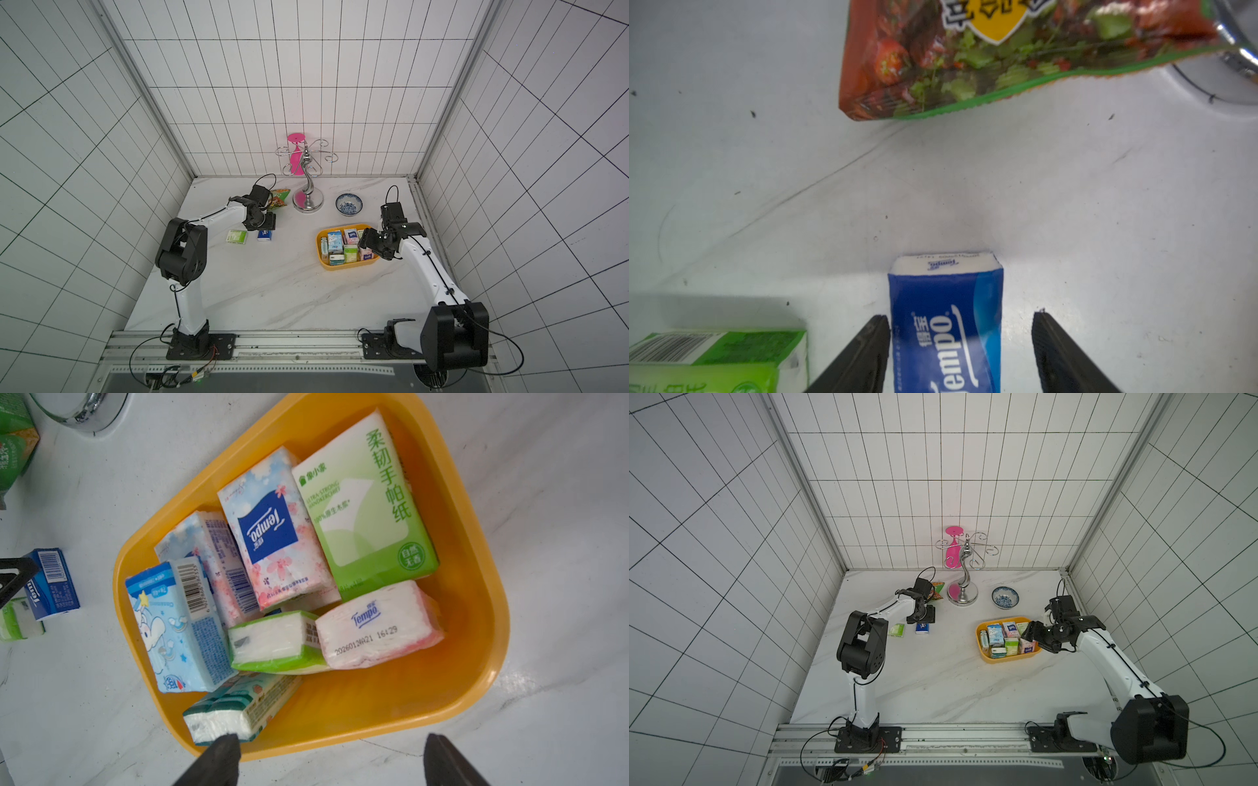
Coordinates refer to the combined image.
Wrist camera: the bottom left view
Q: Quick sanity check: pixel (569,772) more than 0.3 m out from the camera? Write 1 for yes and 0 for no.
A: 0
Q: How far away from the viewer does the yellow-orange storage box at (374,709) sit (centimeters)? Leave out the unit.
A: 15.5
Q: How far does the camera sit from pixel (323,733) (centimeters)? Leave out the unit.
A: 16.2
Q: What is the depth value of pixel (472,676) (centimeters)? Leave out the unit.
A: 12.2
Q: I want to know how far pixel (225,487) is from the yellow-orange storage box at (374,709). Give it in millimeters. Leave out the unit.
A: 151
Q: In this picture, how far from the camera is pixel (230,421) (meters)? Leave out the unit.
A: 0.224
